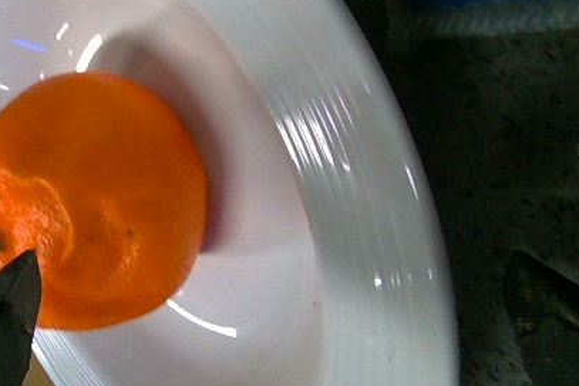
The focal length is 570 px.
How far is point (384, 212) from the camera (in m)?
0.10
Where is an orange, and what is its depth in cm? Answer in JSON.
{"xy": [86, 173], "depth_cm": 13.6}
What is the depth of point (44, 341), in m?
0.24
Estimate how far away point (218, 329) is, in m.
0.18
